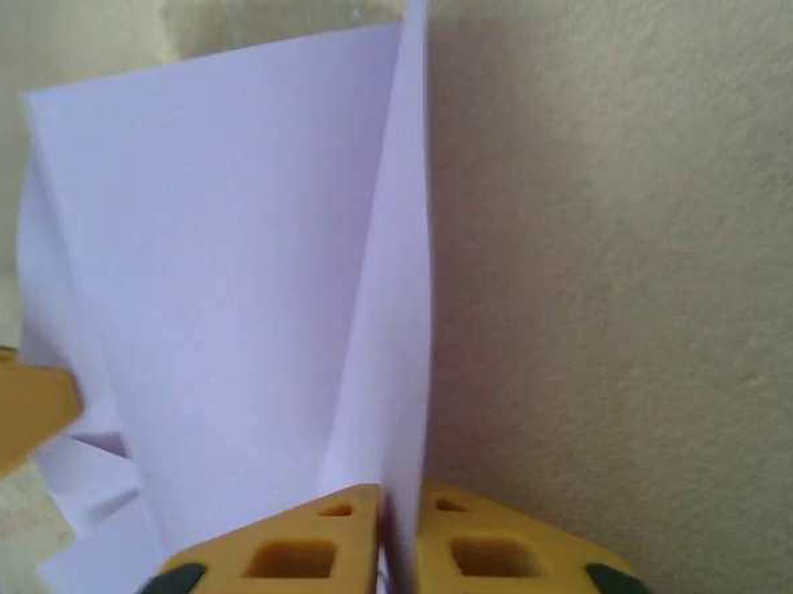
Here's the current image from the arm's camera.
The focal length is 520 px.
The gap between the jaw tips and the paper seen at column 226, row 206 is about 2.9 in.
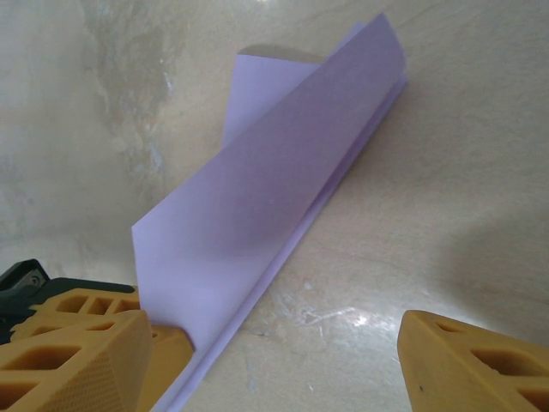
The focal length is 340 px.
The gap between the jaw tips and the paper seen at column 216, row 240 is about 1.5 in.
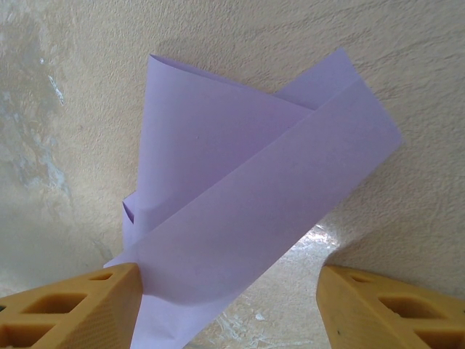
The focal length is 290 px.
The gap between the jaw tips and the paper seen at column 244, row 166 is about 1.5 in.
